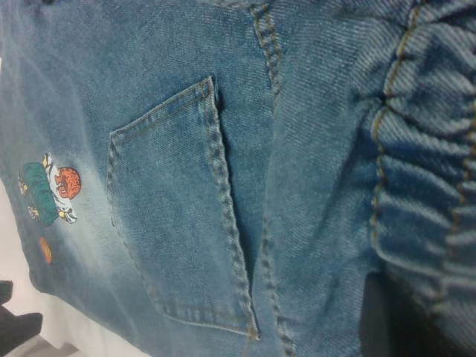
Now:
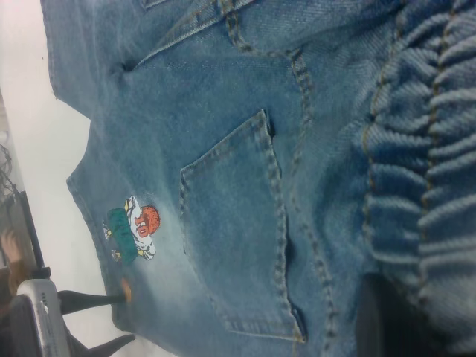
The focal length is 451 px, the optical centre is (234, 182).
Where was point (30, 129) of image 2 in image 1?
out of view
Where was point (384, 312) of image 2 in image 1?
on the gripper
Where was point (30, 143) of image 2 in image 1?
out of view
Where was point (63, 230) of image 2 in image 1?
out of view
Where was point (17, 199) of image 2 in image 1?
out of view
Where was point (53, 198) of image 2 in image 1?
out of view
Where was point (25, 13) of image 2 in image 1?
out of view
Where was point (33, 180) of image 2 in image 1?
out of view
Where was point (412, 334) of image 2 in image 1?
on the gripper
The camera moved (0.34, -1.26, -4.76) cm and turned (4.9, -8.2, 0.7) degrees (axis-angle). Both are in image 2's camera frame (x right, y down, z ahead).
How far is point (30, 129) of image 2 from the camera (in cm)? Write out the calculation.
In image 1: out of view, so can't triangulate
Depth ≈ 74.2 cm
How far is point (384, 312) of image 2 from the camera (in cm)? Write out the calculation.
In image 1: it moves with the camera, so can't triangulate
Depth ≈ 10.1 cm
